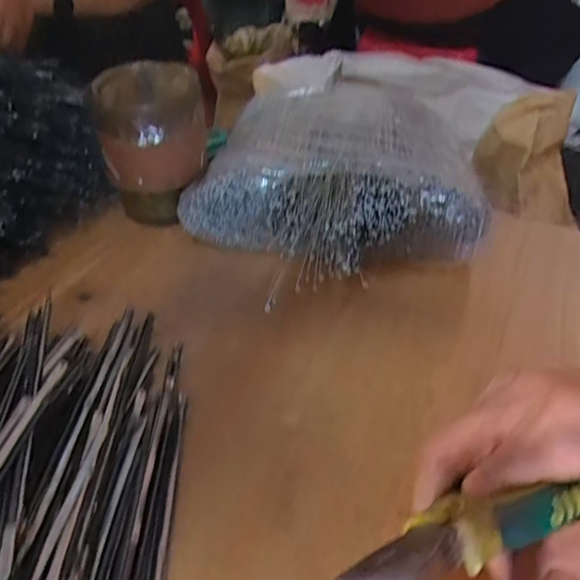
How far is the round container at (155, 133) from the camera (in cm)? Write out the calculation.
Edge pixels: (150, 60), (151, 225)
True size ~ 13.4 cm
Apparent size = sqrt((151 - 150)**2 + (225 - 60)**2) = 165 px
Focal length ~ 530 px
Depth = focal length * true size / apparent size = 530 * 13.4 / 165 = 43.0 cm
